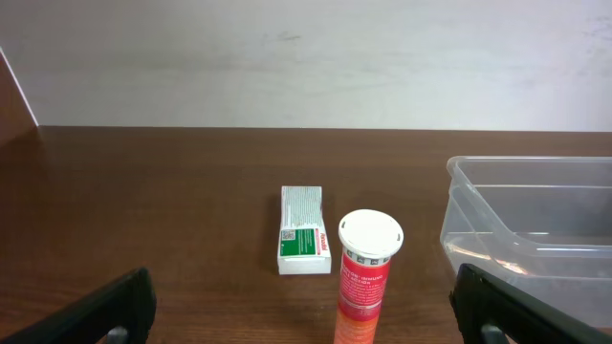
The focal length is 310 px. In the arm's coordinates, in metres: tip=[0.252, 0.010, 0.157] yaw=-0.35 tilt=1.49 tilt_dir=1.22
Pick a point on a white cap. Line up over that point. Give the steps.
White cap: pixel (370, 232)
Spot straight below the gripper: below the image
Gap right in the image ≈ 0.034 m
Gap up in the image ≈ 0.058 m
Image right, in the arm's axes = (cos(yaw), sin(yaw)) = (cos(-0.35), sin(-0.35)) = (0.939, -0.343)
Image up, in the arm's axes = (-sin(yaw), cos(yaw)) = (0.343, 0.939)
Move = gap right * image right + gap up * image up = 0.034 * (0.939, -0.343) + 0.058 * (0.343, 0.939) = (0.052, 0.043) m
Goal = tip + move = (0.252, 0.010) + (0.052, 0.043) = (0.304, 0.053) m
Distance to move = sqrt(0.052^2 + 0.043^2) = 0.067 m
Already lined up (within 0.02 m)? 0.067 >= 0.02, so no
